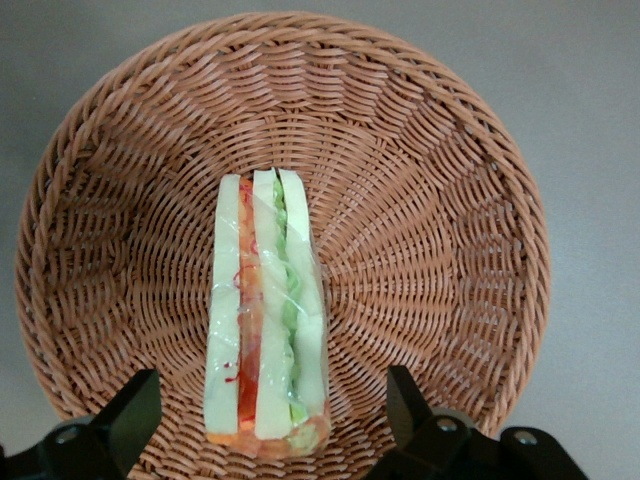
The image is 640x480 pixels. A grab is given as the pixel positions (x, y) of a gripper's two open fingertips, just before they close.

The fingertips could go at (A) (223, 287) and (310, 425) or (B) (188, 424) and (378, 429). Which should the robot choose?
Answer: B

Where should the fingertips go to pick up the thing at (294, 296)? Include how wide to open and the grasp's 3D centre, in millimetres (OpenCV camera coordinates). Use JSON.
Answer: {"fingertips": [[175, 363], [360, 341]], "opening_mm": 79, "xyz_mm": [-23, 45, 163]}

